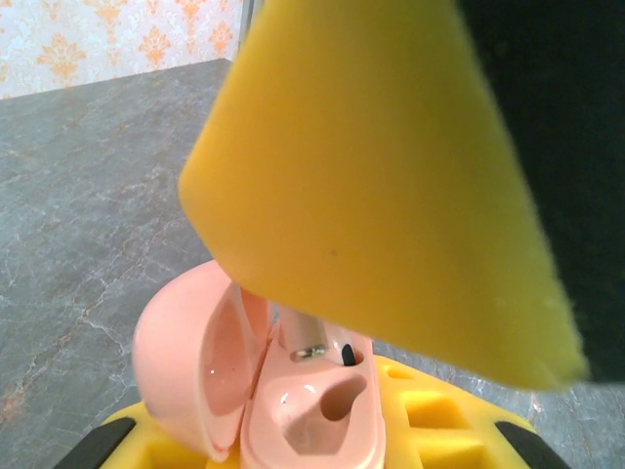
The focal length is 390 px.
> How far would I have to move to get from the point at (88, 153) to the point at (601, 424) in a straight line, in cm?
Estimated: 53.3 centimetres.
> Looking at this photo, what's the depth of the point at (112, 241), in cm?
Close to 32.4 centimetres.
> Is the camera more than 200 centimetres away from the point at (206, 62)?
no
> Measure the straight-line distance from the point at (28, 211) to the point at (206, 62). Use cm.
It comes to 46.0 centimetres.
> In terms of distance to the camera, which is greater: the point at (41, 124) or the point at (28, 211)?
I think the point at (41, 124).
> Can you tell how far the point at (29, 425) is from the camera, in cm?
21.2 centimetres, roughly.
> How far is the point at (601, 424) from where the picture was taken, in cm?
I'd estimate 30.3 centimetres.
